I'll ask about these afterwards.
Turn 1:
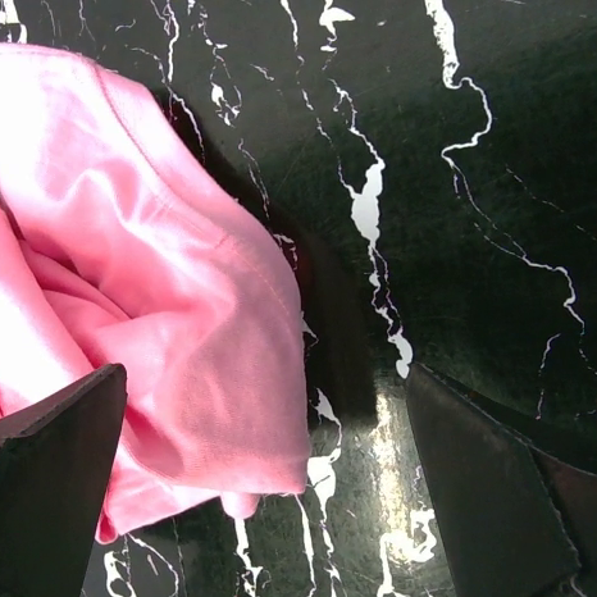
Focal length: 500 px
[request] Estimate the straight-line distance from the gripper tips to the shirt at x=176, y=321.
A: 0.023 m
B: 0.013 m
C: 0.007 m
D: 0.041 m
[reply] D
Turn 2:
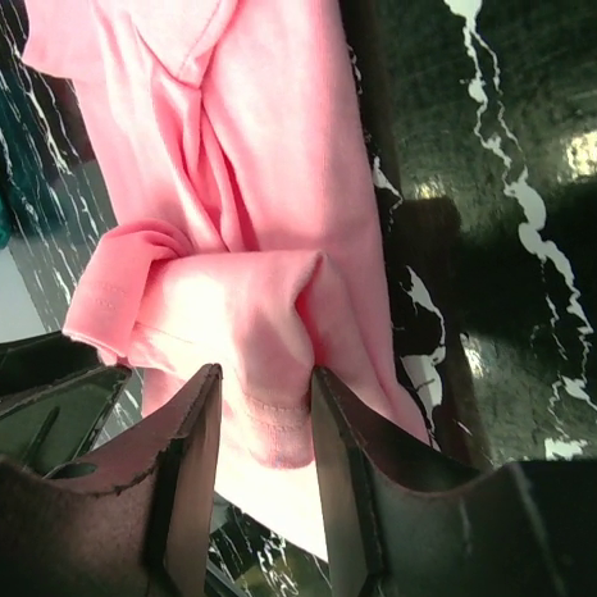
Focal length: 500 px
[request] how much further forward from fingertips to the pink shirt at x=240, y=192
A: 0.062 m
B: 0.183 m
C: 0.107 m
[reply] A
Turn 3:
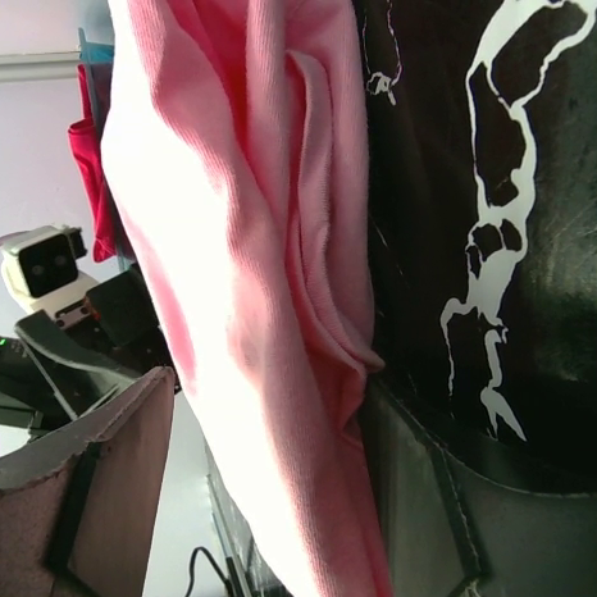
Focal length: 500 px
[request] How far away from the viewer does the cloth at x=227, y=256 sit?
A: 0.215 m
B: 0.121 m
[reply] B
